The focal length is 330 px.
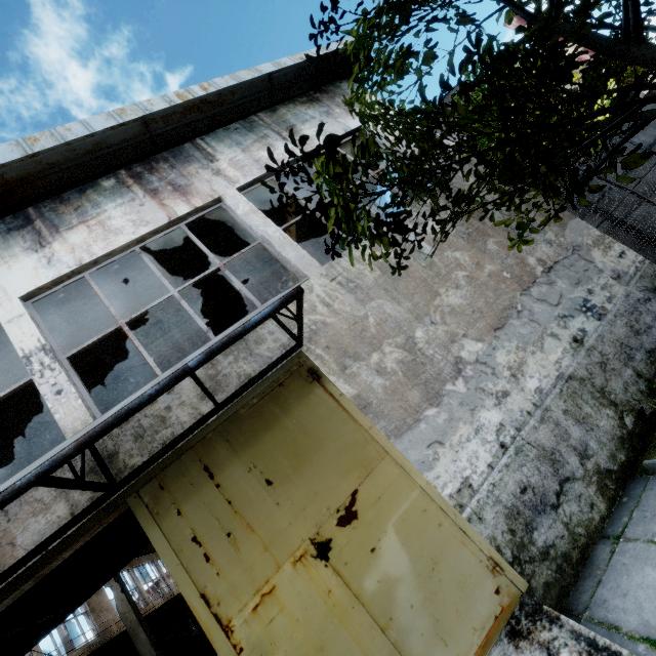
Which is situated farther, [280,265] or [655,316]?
[280,265]

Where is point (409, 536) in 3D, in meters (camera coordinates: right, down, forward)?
(0.98, 2.50, 3.93)

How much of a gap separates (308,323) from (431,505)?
3042mm

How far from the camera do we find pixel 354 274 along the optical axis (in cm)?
582

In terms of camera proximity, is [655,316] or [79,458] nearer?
[79,458]

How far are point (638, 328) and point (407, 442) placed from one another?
4.69 meters

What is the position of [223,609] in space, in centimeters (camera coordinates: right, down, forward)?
(-111, 300, 350)

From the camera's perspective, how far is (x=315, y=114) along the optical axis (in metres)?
8.16

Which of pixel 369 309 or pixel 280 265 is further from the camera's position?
pixel 280 265

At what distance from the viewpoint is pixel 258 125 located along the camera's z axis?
7781mm

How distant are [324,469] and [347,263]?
346cm

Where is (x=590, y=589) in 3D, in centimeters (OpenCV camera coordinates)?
(291, 289, 362)

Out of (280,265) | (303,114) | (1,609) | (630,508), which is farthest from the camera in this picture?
(280,265)

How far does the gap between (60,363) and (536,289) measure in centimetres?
785

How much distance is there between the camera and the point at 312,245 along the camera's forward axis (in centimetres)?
1035

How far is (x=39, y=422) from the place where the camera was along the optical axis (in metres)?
10.1

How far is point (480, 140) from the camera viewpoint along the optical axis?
22.8 feet

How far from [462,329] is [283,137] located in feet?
19.5

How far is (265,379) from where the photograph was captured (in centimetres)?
475

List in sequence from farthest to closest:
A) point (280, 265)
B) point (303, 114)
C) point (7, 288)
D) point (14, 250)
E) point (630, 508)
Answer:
point (280, 265) > point (303, 114) > point (14, 250) > point (7, 288) > point (630, 508)

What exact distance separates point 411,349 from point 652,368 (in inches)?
155

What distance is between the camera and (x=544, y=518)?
415 cm

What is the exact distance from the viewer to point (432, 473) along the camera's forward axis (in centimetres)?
432
